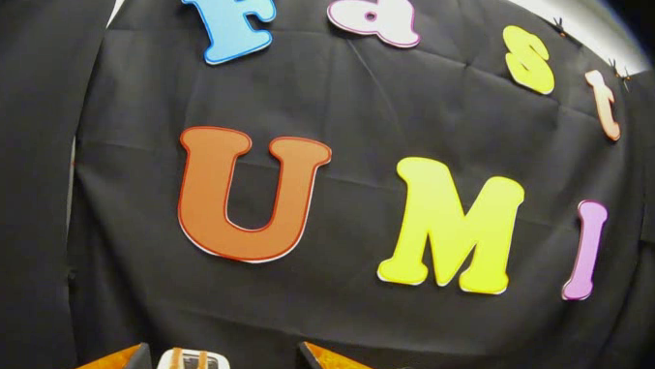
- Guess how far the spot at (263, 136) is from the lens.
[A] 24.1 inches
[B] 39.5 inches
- A
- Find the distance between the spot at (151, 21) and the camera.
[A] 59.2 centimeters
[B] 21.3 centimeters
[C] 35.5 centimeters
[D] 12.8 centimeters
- A
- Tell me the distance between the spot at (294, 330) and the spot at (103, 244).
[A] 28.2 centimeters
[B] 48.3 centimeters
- B
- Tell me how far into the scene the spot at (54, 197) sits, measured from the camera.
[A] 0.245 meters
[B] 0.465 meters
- B
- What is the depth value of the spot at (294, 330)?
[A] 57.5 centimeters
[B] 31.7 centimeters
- A
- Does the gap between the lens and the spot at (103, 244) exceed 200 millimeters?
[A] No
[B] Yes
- B
